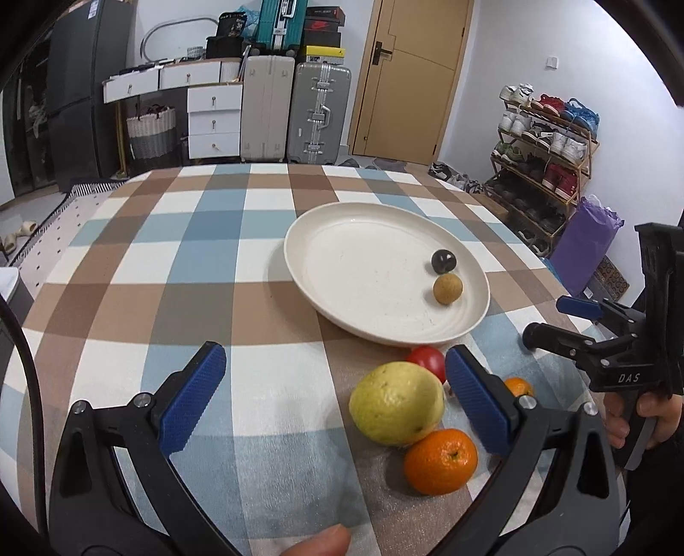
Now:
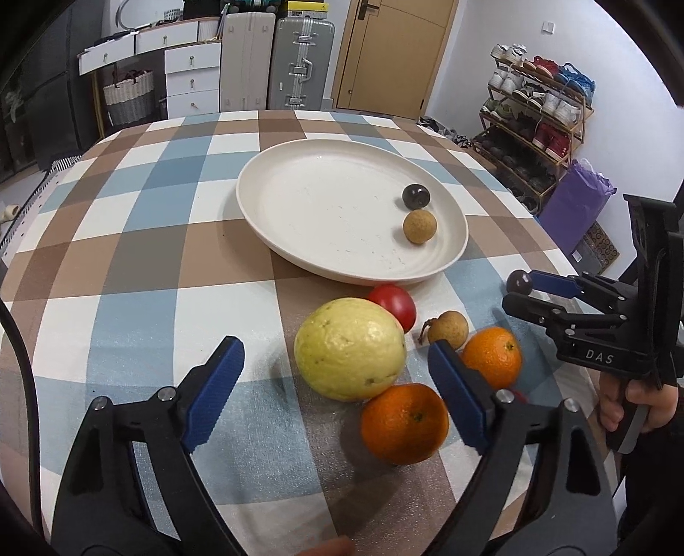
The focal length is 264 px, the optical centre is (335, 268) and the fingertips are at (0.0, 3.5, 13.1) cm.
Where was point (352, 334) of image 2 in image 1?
[407, 393]
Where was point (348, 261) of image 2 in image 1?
[387, 324]
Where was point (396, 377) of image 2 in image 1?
[437, 424]
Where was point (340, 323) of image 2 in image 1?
[396, 385]
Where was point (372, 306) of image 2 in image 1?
[419, 369]
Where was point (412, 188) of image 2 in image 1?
[440, 254]
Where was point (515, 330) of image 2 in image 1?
[530, 377]
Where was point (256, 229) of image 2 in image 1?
[304, 292]
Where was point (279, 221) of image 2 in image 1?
[322, 284]
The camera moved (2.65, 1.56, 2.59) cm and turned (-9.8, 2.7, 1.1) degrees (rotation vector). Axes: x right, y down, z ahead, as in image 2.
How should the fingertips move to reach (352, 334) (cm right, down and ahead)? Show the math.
In image 1: (407, 393)
Lens distortion: too large to triangulate
Estimated depth ≈ 12.0 cm
Right of the camera = (x − centre x) × depth / focal length = (352 − 335) × 12.0 / 264 = 0.8 cm
Down from the camera = (y − centre y) × depth / focal length = (334 − 268) × 12.0 / 264 = 3.0 cm
From the fingertips = (right, down, depth) − fingertips = (0.8, 3.0, 12.0) − (0.0, 3.5, 13.1) = (0.8, -0.5, -1.1) cm
Between the fingers? yes
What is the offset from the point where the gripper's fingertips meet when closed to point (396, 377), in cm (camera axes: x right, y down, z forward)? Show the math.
In image 1: (437, 424)
Lens distortion: too large to triangulate
Estimated depth ≈ 12.5 cm
Right of the camera ≈ 3.2 cm
Down from the camera ≈ 5.6 cm
From the fingertips = (right, down, depth) − fingertips = (3.2, 5.6, 12.5) − (0.0, 3.5, 13.1) = (3.2, 2.1, -0.6) cm
Between the fingers? no
